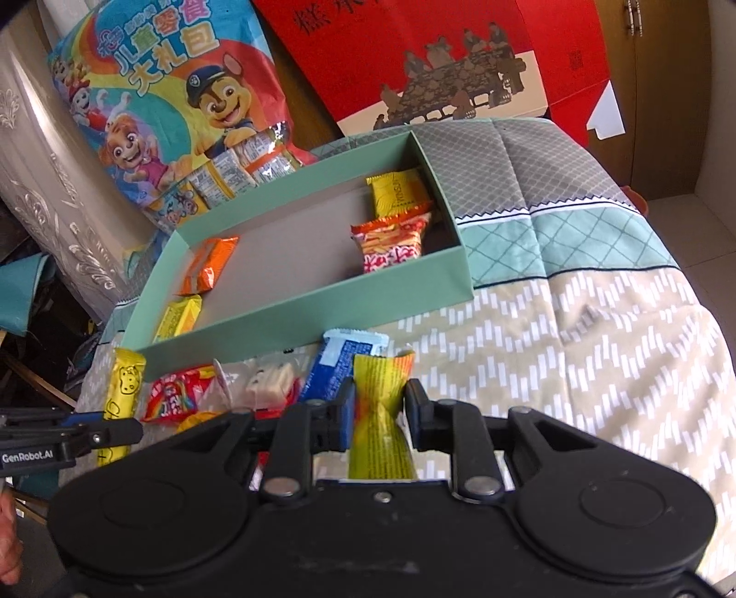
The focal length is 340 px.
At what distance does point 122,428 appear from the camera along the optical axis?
0.506 feet

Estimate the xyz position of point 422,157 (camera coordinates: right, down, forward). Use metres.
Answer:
(0.046, -0.157, 0.343)

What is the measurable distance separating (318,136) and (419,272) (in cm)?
42.2

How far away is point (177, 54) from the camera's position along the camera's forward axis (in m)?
0.34

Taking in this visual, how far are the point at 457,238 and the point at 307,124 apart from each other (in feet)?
1.37

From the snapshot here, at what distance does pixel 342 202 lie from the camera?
16.64 inches

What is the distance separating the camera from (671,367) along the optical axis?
6.58 inches

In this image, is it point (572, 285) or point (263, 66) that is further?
point (263, 66)

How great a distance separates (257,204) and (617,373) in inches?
17.88

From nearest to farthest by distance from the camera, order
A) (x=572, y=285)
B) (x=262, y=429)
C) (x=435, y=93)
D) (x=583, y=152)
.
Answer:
(x=262, y=429), (x=572, y=285), (x=583, y=152), (x=435, y=93)

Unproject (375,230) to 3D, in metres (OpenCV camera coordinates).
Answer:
(-0.004, -0.067, 0.306)

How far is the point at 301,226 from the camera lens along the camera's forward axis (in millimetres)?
419

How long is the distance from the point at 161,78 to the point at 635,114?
3.594 feet

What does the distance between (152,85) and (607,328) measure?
0.66 meters

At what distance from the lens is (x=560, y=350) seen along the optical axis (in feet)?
0.69

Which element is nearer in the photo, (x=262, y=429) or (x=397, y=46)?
(x=262, y=429)

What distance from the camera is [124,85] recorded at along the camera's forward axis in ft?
1.14

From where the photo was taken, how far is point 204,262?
0.41 m

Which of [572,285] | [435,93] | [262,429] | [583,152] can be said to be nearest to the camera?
[262,429]

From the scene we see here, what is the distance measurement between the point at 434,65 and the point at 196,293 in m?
0.47

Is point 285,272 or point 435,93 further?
point 435,93

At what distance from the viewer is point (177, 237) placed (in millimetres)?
451

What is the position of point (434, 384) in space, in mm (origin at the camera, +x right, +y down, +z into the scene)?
(38, 56, 234)
